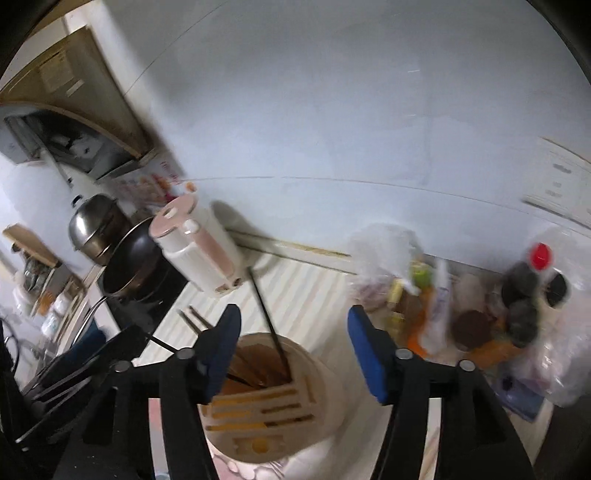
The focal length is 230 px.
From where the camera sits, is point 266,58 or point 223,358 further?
point 266,58

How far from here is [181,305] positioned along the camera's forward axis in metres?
0.56

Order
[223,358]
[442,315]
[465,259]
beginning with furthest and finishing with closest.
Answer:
1. [465,259]
2. [442,315]
3. [223,358]

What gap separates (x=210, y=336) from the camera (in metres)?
0.09

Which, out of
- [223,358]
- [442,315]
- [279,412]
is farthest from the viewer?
[442,315]

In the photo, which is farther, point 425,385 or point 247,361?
point 247,361

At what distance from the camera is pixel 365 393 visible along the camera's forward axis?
0.31 meters

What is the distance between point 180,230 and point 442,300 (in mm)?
434

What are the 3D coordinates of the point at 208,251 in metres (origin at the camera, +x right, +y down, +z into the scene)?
(-0.156, 0.004, 0.396)

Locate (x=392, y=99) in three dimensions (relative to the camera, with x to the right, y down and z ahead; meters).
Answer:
(0.102, -0.154, 0.182)

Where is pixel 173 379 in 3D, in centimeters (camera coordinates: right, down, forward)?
(-4.1, 4.4, 6.1)

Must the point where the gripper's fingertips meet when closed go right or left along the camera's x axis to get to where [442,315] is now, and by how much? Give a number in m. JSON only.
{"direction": "right", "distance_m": 0.162}

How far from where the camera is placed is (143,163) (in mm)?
396

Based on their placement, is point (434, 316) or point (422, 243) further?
point (422, 243)

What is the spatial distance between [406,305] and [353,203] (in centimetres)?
16.8

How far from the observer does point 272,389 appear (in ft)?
0.62

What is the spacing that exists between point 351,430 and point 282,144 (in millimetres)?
460

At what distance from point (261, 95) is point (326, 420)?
0.37 meters

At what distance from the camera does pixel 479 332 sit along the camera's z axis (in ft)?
0.68

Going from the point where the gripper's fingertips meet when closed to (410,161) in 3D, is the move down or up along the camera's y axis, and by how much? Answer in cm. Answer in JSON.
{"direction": "up", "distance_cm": 14.1}

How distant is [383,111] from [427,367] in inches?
9.36

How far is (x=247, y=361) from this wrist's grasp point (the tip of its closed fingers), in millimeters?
149

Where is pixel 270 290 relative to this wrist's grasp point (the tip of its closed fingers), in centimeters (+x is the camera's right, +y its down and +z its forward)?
(-5.4, 5.7, 38.1)

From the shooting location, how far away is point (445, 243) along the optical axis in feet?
0.96

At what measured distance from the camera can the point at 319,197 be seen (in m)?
0.36

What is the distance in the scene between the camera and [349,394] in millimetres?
319

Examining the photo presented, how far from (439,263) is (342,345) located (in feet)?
0.76
